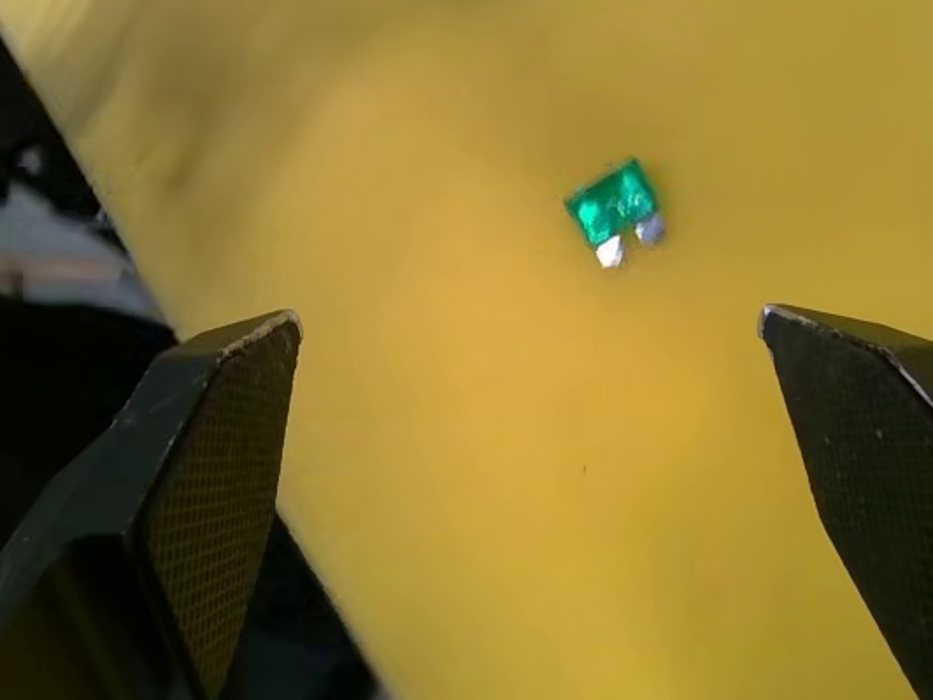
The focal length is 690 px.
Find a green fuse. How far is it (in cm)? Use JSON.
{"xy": [621, 200], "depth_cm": 14.2}
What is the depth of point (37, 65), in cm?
36.0
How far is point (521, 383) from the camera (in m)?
0.152
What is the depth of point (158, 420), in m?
0.066
